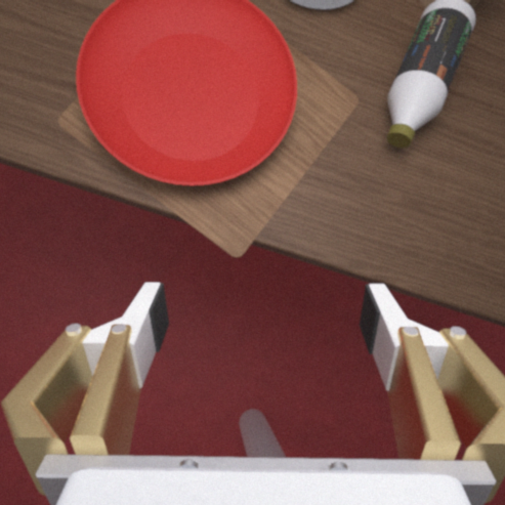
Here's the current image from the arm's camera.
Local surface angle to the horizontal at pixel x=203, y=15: 33 degrees
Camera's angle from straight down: 12 degrees
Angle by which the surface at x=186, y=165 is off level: 28 degrees
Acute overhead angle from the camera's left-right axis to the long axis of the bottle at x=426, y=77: 66 degrees
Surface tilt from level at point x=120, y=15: 48 degrees
